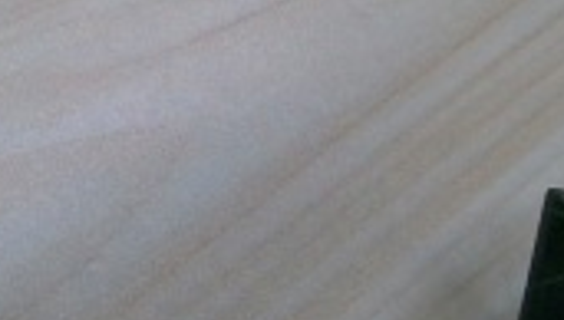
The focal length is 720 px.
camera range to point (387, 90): 12.5 cm
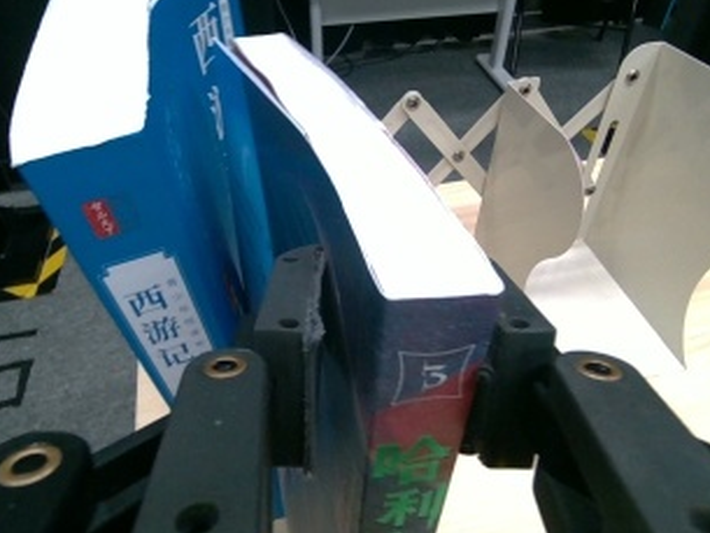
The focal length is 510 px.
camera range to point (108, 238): 12.8 cm
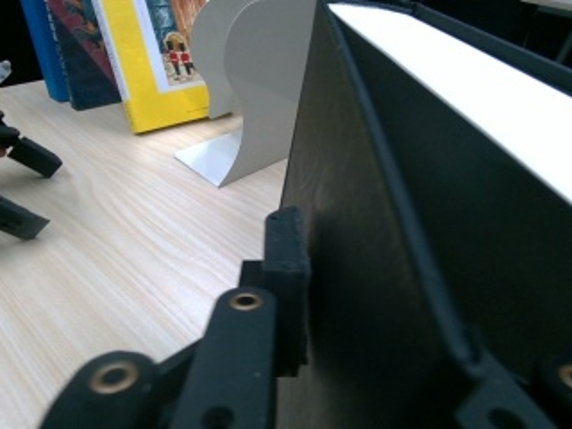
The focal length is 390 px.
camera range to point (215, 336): 6.2 cm
